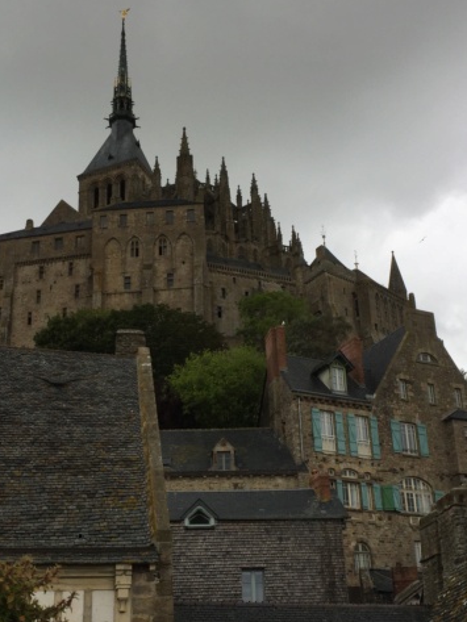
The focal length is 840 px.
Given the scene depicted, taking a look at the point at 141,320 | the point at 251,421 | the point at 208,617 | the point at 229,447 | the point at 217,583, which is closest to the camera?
the point at 208,617

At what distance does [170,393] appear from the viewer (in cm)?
5396

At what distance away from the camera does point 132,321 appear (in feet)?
206

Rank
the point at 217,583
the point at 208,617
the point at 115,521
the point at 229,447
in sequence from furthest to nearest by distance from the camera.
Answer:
the point at 229,447, the point at 217,583, the point at 208,617, the point at 115,521

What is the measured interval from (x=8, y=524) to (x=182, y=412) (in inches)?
1686

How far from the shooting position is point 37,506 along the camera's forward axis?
11.3m

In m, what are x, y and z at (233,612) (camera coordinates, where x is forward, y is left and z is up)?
(14.90, 0.00, -5.47)

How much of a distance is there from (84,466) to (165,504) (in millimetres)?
1589

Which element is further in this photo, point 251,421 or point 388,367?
point 251,421

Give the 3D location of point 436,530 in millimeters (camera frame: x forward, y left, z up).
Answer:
(13920, -3408, -3692)

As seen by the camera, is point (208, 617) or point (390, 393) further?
point (390, 393)

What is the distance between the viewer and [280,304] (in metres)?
75.1

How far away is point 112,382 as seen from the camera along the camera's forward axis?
1544 cm

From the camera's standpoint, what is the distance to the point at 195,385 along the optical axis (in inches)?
2036

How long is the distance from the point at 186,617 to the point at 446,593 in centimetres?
571

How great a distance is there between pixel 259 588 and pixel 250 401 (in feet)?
93.3

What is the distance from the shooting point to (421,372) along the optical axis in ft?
143

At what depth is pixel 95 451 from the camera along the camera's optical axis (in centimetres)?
1277

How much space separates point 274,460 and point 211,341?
26992mm

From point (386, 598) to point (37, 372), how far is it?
20249 mm

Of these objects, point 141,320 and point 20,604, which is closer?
point 20,604

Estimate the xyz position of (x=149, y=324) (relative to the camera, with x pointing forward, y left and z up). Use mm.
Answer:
(63327, 6320, -1027)

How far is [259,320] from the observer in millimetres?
72344
